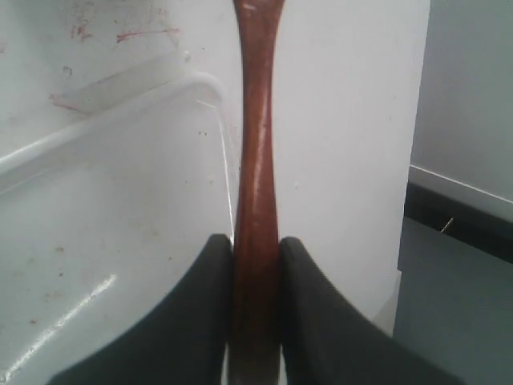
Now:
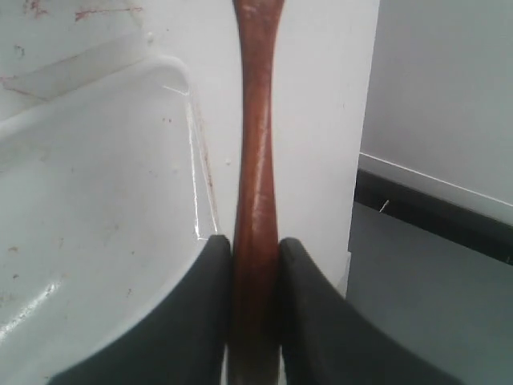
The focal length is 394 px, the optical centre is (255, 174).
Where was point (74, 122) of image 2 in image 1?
[115, 134]
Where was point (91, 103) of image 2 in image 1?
[131, 117]
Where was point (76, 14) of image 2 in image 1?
[118, 37]
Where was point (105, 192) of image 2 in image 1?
[143, 199]
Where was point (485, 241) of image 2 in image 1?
out of view
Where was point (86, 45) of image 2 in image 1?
[127, 64]
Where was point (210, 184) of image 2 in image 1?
hidden
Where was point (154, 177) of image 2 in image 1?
[190, 187]
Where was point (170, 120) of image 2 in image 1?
[205, 133]
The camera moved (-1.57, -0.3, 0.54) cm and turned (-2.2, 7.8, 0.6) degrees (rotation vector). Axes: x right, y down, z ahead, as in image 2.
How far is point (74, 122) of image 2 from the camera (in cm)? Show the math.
Same point in image 1: (115, 134)
Lens distortion: small
With the camera's turn undone = (115, 134) rotated by (2.2, -7.8, -0.6) degrees = (50, 118)
Disparity in x = 50 - 74 = -24 px
Pixels from centre = 50 - 255 = -205 px
Depth = (focal length · move right - pixels from centre · move ahead) / disparity = (394 · (-1.57) - (-205) · 0.54) / (-24) = (-618.58 - (-110.7)) / (-24) = -507.88 / (-24) = 21.2 cm
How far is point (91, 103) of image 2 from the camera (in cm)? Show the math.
Same point in image 1: (131, 117)
Lens distortion: small
With the camera's turn undone = (131, 117) rotated by (2.2, -7.8, -0.6) degrees = (67, 100)
Disparity in x = 67 - 91 = -24 px
Pixels from centre = 67 - 255 = -188 px
Depth = (focal length · move right - pixels from centre · move ahead) / disparity = (394 · (-1.57) - (-188) · 0.54) / (-24) = (-618.58 - (-101.52)) / (-24) = -517.06 / (-24) = 21.5 cm
